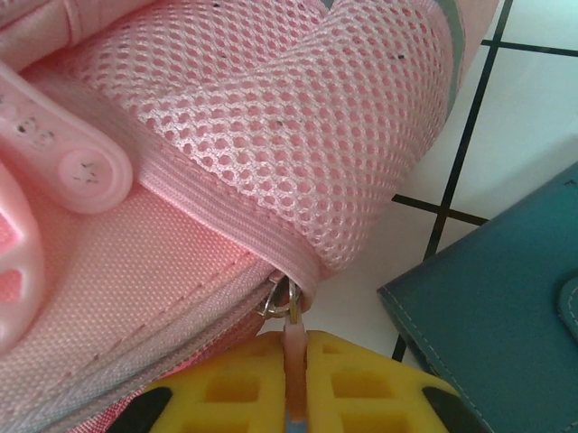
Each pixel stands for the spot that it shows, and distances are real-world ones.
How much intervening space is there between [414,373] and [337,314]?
0.268 feet

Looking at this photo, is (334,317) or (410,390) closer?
(410,390)

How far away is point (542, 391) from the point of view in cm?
11.8

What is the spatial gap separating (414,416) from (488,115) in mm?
159

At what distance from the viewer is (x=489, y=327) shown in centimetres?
12.8

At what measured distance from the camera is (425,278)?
140mm

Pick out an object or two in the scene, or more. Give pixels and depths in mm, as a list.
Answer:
- teal book (492, 307): 129 mm

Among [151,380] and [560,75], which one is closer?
[151,380]

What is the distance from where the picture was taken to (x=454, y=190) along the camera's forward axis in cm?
15.9

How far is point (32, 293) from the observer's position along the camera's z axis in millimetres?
56

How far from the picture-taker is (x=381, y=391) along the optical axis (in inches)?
2.74

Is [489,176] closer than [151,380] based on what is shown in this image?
No

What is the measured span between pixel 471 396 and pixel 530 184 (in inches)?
3.63

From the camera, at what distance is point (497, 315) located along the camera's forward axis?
12.8cm

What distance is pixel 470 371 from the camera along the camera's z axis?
0.411 feet

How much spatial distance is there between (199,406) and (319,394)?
20 millimetres

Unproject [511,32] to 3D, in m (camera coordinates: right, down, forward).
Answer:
(0.117, -0.099, 0.185)

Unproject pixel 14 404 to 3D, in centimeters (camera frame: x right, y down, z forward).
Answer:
(-4.3, 2.9, 5.5)
